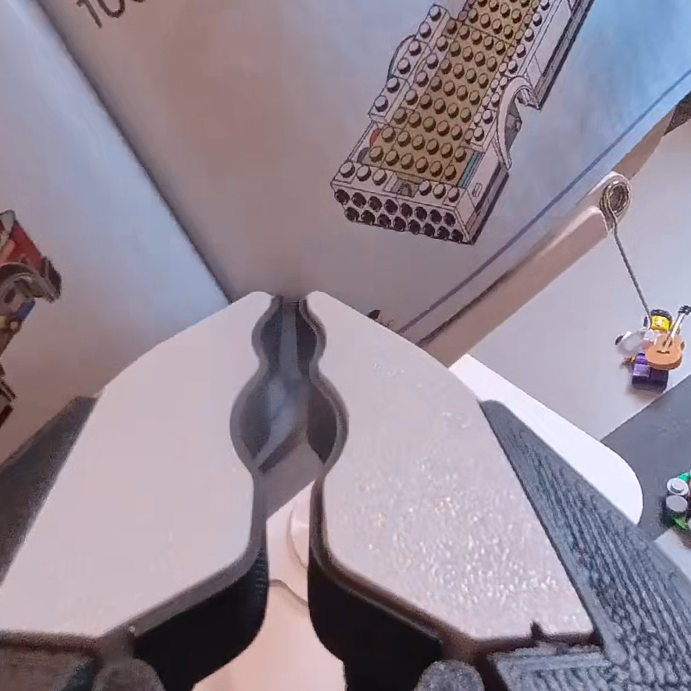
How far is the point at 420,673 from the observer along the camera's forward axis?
0.07 meters

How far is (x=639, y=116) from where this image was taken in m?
0.19

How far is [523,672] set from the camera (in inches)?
2.47

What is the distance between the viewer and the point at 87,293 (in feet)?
0.40

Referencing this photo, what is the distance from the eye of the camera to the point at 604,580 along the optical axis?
0.07 metres

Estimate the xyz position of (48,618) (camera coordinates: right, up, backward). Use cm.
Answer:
(-3.1, -2.8, -6.2)

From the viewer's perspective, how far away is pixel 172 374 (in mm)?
98

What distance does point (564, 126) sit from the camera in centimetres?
17.5

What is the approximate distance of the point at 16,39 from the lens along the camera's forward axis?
10.6cm

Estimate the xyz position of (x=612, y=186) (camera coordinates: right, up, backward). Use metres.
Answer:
(0.075, 0.046, -0.188)

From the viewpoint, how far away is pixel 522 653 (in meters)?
0.07
